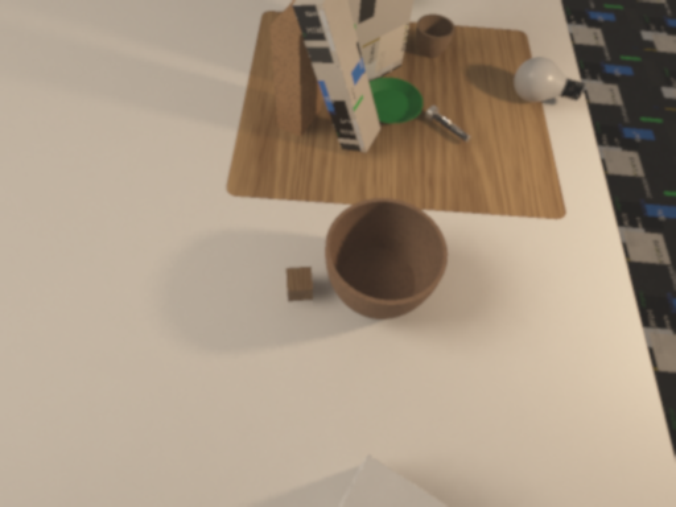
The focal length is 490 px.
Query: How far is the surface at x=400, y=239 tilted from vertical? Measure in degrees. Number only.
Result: 17
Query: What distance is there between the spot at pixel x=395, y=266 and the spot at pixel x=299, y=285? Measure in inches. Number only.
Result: 4.3
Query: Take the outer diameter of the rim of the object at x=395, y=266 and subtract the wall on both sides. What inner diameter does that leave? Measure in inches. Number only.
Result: 4.2
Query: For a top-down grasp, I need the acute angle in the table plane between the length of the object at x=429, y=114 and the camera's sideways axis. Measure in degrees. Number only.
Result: 46
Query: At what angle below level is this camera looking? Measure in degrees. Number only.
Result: 60
